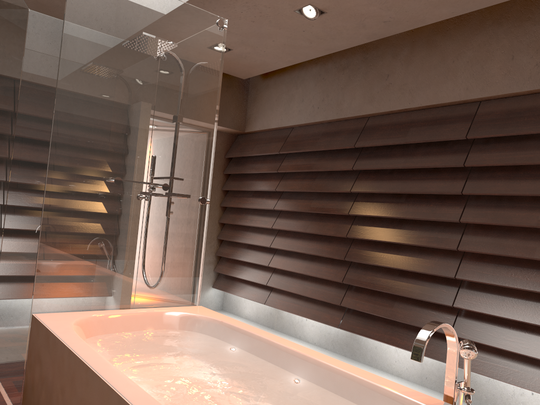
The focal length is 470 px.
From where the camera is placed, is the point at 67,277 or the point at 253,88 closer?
the point at 67,277

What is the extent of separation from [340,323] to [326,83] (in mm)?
2176

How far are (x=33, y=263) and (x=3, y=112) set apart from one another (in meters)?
0.96

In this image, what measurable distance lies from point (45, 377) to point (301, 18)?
2.76 meters

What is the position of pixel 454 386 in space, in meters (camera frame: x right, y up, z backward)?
(0.61, -0.60, -1.54)

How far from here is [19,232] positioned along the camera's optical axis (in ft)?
9.59

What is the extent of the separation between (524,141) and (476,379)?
159 cm

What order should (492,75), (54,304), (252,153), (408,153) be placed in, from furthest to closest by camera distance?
(252,153) > (408,153) > (492,75) > (54,304)

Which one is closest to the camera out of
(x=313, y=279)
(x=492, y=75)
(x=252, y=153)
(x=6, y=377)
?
(x=6, y=377)

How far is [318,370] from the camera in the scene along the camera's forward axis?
1833mm

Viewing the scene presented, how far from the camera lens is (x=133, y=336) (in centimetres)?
224

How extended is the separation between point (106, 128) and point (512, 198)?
97.3 inches

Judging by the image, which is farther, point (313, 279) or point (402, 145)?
point (313, 279)

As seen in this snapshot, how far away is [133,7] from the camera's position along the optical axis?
2427mm

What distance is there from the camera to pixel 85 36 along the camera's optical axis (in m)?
2.28

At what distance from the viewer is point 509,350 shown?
282 centimetres

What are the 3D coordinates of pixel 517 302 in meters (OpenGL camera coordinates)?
(1.51, -0.61, -2.85)

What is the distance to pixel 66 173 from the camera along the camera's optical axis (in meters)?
2.25

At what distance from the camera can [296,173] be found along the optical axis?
460cm

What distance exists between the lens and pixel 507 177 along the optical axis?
2983 mm

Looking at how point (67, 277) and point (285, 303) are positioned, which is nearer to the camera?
point (67, 277)

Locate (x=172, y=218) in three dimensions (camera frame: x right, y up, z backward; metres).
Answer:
(-0.54, -0.09, -2.61)

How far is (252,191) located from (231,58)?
4.79ft
